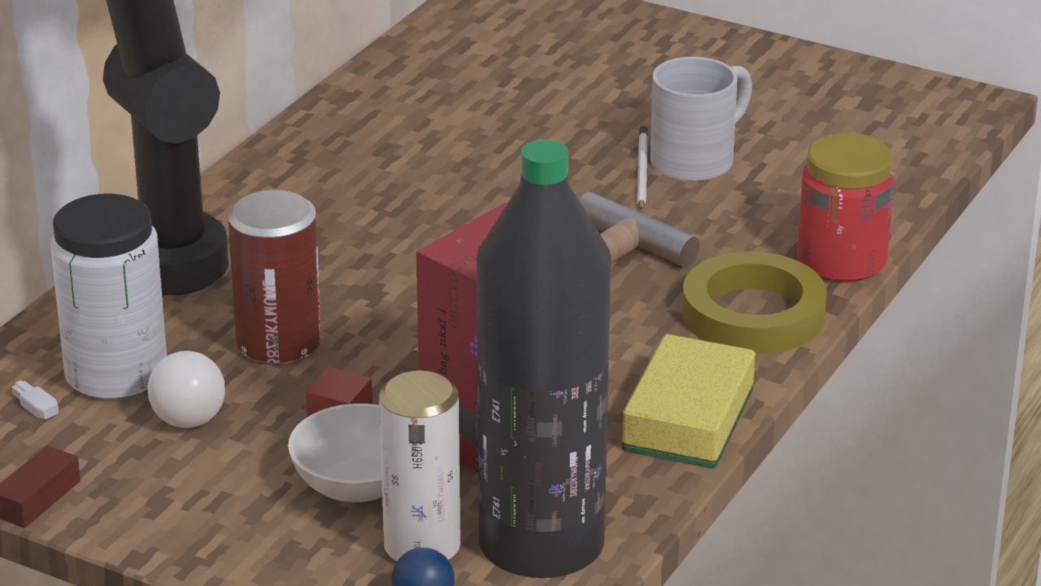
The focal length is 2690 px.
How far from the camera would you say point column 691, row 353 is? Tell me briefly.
Somewhere near 2.02 m.
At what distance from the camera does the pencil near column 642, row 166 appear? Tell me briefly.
Close to 2.32 m.
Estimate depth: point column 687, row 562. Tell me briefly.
Roughly 2.93 m.
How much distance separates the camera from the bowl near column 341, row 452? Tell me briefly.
1.96 m or so.
